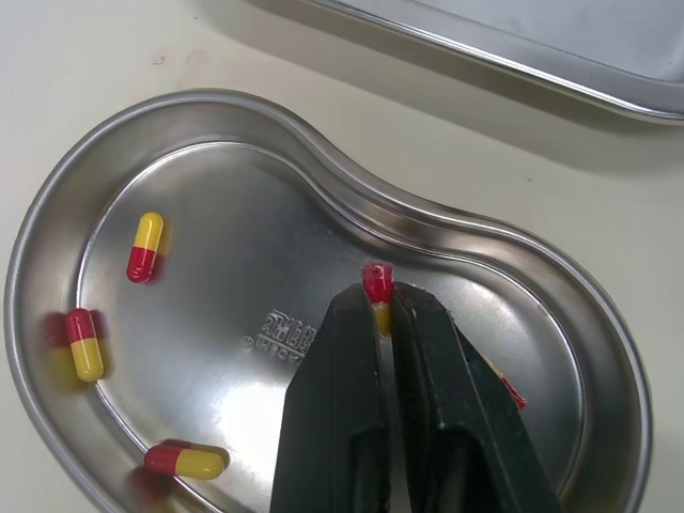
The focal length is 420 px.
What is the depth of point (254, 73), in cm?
15.3
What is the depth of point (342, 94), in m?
0.148
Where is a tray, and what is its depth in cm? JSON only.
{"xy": [276, 219], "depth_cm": 13.4}
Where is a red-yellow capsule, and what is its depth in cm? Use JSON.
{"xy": [145, 245], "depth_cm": 12.9}
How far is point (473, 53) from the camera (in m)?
0.118
